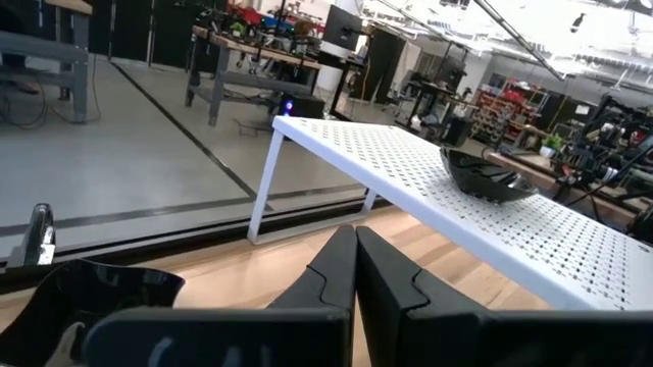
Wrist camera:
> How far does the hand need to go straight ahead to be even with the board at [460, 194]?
around 17.3 cm
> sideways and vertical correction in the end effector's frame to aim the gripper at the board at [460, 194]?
right 10.5 cm; down 5.0 cm
